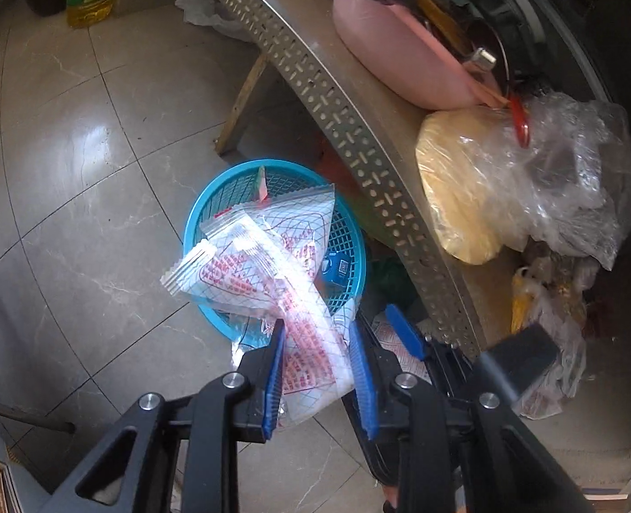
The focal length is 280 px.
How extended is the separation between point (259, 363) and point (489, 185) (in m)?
0.23

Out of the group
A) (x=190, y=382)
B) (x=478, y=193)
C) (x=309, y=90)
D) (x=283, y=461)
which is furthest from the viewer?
(x=283, y=461)

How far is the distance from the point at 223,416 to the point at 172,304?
443 mm

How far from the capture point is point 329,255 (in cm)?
38.8

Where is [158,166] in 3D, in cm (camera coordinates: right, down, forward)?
(-30.5, -17.7, 45.7)

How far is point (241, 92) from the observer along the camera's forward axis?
14.42 inches

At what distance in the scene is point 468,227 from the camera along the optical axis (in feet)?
0.80

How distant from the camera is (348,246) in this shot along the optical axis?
0.41 m

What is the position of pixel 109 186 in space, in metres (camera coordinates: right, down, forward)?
(-0.385, -0.133, 0.401)

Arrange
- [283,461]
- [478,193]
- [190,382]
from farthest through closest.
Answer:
[283,461] > [190,382] > [478,193]

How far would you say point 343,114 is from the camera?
0.800ft

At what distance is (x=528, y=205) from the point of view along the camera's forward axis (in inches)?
6.84

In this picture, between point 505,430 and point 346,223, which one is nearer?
point 505,430

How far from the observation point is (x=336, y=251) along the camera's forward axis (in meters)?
0.39

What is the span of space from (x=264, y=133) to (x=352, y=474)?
2.890 feet

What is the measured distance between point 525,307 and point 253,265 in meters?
0.41

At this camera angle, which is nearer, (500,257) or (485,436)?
(485,436)

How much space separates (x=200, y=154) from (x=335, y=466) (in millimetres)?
780

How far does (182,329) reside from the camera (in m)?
0.44

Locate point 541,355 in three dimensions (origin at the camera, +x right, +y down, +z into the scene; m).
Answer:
(0.115, 0.049, 0.098)

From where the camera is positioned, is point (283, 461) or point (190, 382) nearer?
point (190, 382)

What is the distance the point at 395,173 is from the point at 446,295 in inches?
5.61

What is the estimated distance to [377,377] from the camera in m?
0.08
